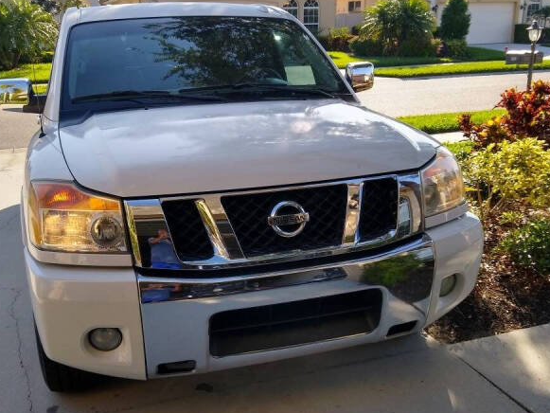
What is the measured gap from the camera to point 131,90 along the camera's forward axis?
3358mm

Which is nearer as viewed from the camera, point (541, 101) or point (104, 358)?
point (104, 358)

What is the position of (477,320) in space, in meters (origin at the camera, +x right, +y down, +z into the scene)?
(1.20, 0.68, 3.55)

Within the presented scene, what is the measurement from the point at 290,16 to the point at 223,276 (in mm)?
2702

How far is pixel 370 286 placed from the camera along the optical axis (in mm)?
2512

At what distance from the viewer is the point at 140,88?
11.1 feet

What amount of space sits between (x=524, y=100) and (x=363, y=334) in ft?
14.6

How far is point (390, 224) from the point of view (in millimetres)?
2619

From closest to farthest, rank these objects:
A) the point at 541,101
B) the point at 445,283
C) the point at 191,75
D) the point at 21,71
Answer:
the point at 445,283, the point at 191,75, the point at 541,101, the point at 21,71

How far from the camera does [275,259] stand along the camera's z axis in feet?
7.93

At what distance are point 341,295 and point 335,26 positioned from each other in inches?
1327

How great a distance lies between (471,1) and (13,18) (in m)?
25.4

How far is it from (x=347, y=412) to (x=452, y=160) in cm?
132

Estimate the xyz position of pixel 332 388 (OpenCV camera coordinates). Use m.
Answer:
(0.29, 0.91, 2.94)

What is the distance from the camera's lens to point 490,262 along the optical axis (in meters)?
4.19

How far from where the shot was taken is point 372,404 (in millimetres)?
2812

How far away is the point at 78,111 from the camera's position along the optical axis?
3.17 metres

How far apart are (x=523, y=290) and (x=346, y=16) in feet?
121

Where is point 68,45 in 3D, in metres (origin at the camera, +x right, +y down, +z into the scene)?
(-1.30, -1.01, 3.62)

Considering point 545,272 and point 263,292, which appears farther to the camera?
point 545,272

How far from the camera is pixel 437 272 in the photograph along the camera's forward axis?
2669 millimetres

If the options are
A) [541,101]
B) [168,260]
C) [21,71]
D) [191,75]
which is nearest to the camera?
[168,260]

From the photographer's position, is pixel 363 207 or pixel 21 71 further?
pixel 21 71
